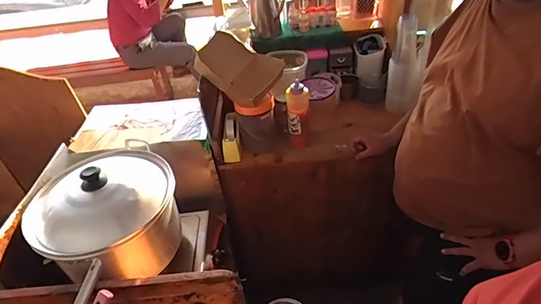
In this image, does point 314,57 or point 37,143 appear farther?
point 37,143

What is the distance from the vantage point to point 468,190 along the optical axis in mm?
845

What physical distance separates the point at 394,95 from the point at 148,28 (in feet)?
6.595

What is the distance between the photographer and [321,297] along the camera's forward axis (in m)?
1.564

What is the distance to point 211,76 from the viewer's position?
3.683ft

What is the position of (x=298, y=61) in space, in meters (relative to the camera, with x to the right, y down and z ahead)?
(0.105, -0.339, 1.403)

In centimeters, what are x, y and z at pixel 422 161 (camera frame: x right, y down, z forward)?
(36.4, 2.4, 89.6)

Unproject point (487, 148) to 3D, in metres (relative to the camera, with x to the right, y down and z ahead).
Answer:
(0.457, -0.007, 0.788)

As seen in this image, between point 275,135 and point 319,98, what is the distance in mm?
203

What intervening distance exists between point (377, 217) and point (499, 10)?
82.9cm

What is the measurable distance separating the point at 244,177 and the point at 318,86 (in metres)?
0.407

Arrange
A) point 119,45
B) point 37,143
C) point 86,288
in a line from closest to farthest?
point 86,288 → point 37,143 → point 119,45

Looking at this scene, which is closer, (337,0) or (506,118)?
(506,118)

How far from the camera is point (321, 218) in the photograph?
1417mm

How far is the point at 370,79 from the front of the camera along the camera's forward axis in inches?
56.00

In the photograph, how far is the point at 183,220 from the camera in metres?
1.063

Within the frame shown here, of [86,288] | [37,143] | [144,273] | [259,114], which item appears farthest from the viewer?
[37,143]

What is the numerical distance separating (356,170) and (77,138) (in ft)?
3.754

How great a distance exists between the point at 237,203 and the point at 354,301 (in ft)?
2.216

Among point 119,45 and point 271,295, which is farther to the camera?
point 119,45

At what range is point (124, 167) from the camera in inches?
36.79

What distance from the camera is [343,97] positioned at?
1393 mm

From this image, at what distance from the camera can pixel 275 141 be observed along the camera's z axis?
1.198 meters
